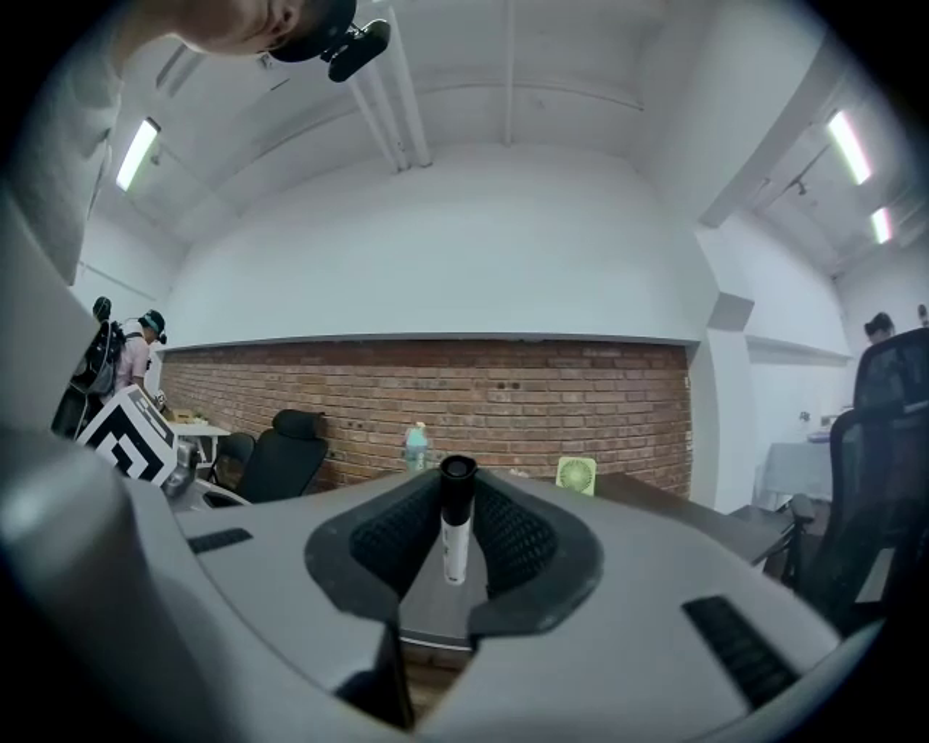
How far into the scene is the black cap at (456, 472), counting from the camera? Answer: ~0.087 metres
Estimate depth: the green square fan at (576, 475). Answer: ~0.670 metres
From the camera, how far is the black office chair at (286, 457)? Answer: ~0.871 metres
